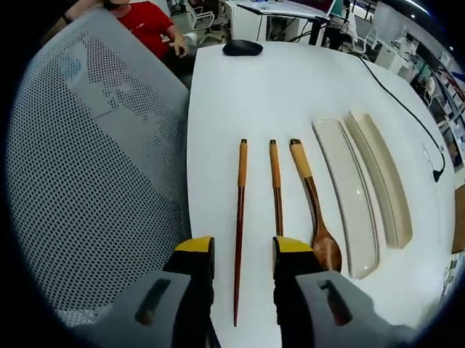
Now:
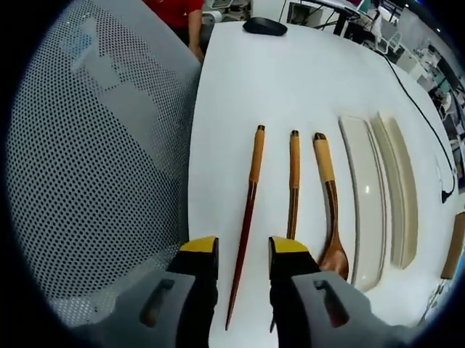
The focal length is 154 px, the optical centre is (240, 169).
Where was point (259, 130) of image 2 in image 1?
[242, 143]
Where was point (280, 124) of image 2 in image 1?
[259, 135]
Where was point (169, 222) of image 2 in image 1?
[174, 228]
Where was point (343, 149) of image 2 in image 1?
[318, 149]
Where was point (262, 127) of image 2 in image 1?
[245, 140]
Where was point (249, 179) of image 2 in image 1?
[238, 184]
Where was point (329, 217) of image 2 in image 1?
[312, 208]
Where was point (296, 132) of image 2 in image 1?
[274, 141]
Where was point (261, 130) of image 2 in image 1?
[244, 143]
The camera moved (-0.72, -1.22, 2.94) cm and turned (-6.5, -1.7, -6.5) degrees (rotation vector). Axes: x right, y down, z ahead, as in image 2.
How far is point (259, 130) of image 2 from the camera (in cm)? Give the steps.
In image 1: (242, 143)
Lens distortion: small
Without the rotation = (242, 143) rotated by (6.5, 1.7, 6.5) degrees = (251, 125)
Shift in x = 251 - 259 = -8 px, too small to triangulate
Estimated depth ≈ 16.0 cm
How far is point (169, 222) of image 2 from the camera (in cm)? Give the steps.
In image 1: (174, 228)
Lens distortion: too large to triangulate
Estimated depth ≈ 14.0 cm
